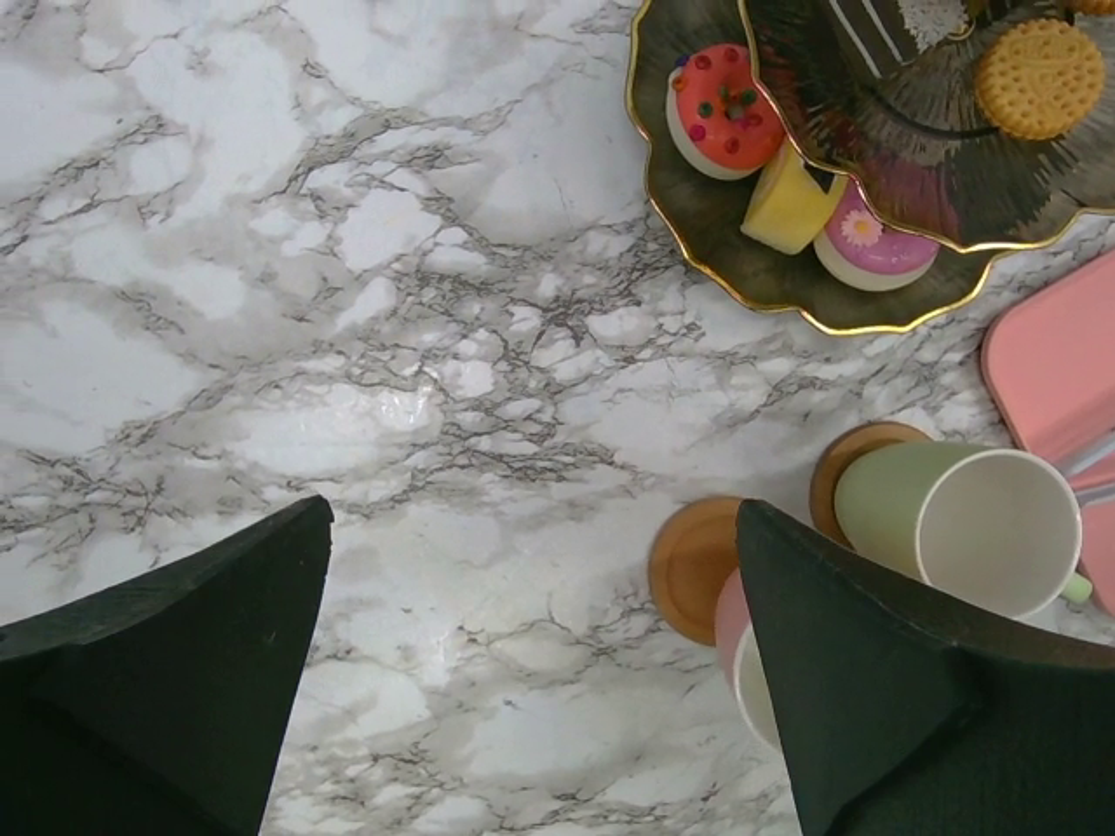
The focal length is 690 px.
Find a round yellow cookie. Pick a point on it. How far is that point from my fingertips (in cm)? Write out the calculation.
Where the fingertips would meet: at (532, 513), depth ≈ 14.9 cm
Round yellow cookie: at (1039, 77), depth ≈ 27.2 cm
Ahead = object depth − fingertip depth = 27.2 − 14.9 = 12.3 cm
Right of the fingertips ≈ 19.9 cm
Down from the fingertips ≈ -15.9 cm
Distance = √(ahead² + right² + down²) = √(12.3² + 19.9² + (-15.9)²) = 28.3 cm
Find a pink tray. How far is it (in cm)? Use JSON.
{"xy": [1051, 347], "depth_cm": 41.7}
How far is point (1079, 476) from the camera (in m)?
0.423
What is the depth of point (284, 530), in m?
0.125
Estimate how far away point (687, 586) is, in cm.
40.3
